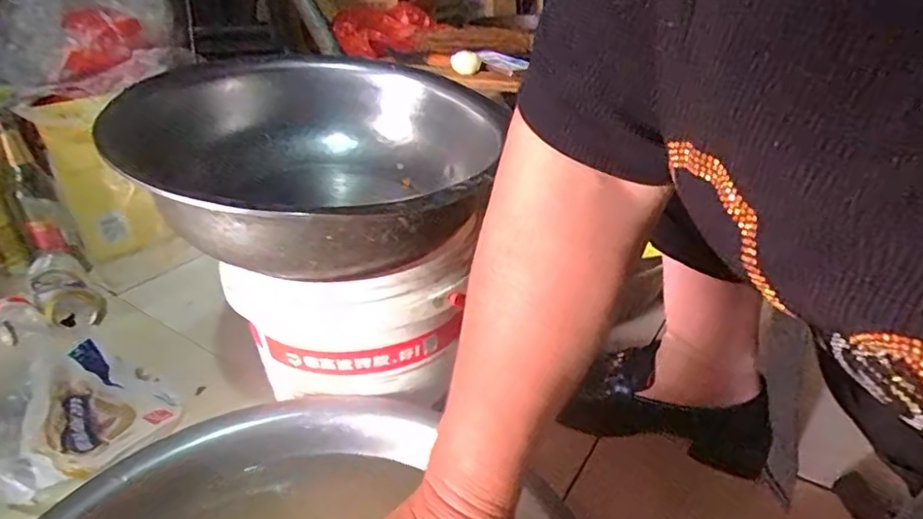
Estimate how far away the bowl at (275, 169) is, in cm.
54.4
